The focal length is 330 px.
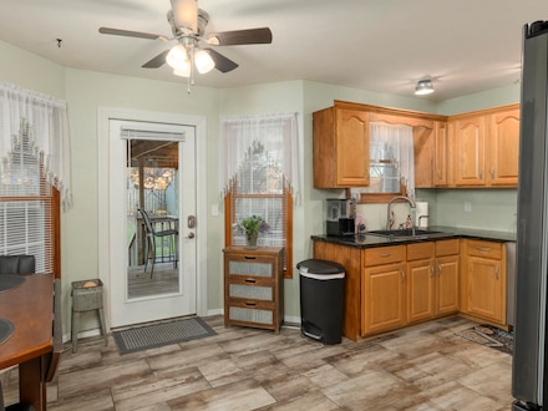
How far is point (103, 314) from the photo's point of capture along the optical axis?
2.98 metres

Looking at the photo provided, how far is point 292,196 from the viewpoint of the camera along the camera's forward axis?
12.0ft

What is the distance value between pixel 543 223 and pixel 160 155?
319cm

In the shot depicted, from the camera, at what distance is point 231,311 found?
11.4 ft

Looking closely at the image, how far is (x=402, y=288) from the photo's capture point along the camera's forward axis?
3.56m

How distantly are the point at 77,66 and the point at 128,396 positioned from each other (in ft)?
9.23

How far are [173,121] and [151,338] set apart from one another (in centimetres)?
221

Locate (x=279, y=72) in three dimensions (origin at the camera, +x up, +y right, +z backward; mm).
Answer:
(1332, 41, -3312)

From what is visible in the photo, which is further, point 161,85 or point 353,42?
point 161,85

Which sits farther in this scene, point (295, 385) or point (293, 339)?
point (293, 339)

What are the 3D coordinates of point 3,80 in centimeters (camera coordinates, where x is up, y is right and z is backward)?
(97, -209, -227)

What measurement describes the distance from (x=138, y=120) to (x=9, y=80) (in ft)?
3.83

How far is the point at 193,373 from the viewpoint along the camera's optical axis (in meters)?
2.61

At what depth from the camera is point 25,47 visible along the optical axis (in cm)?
240

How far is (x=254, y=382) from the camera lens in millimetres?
2541

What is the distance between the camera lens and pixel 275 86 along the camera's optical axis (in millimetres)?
3613

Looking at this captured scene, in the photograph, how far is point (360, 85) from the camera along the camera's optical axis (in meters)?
3.88

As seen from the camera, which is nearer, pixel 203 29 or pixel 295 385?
pixel 203 29

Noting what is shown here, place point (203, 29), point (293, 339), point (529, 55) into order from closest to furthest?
point (529, 55) < point (203, 29) < point (293, 339)

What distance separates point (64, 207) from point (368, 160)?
3.11 metres

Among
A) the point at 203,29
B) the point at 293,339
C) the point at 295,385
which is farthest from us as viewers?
the point at 293,339

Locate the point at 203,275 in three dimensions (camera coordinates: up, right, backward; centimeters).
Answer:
(-78, -81, -373)

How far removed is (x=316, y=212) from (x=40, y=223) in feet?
8.93
